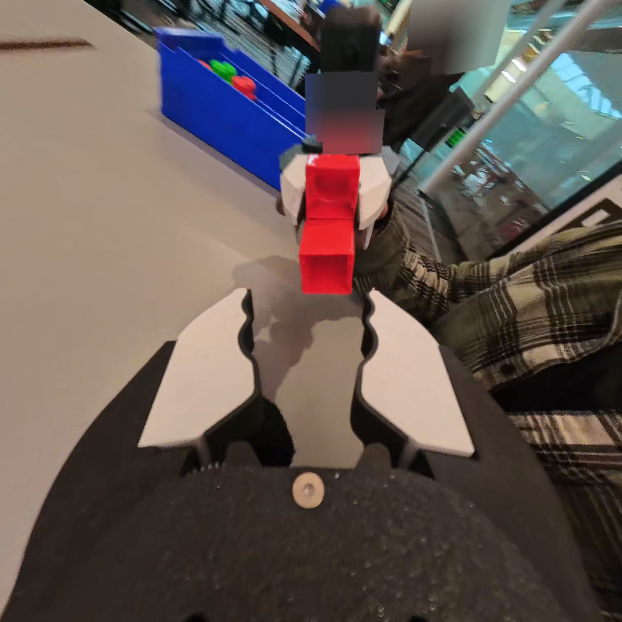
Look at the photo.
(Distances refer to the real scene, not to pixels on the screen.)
point (x=444, y=193)–point (x=556, y=350) distance	4526 mm
point (x=615, y=563)–point (x=494, y=139) distance	4750 mm
point (x=420, y=173)–point (x=471, y=311) distance	5001 mm
distance camera to point (x=580, y=501)	190 mm
range to point (x=444, y=193)	3976 mm
point (x=420, y=173) camera distance	4433 mm
depth excess of point (x=494, y=139) over point (x=556, y=350)	3273 mm
